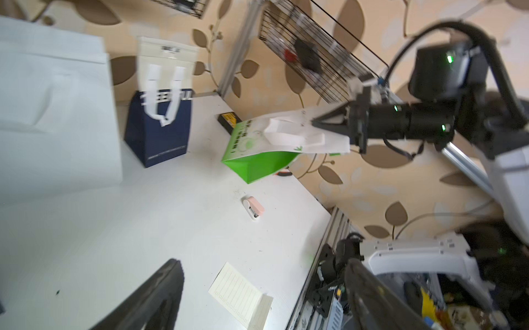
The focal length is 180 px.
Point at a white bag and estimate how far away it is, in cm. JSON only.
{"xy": [59, 135], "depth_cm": 30.2}
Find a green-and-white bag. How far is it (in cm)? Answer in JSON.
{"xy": [269, 140], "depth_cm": 36.9}
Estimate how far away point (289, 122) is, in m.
0.396
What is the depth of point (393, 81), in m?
0.562
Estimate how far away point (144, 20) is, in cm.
47.0
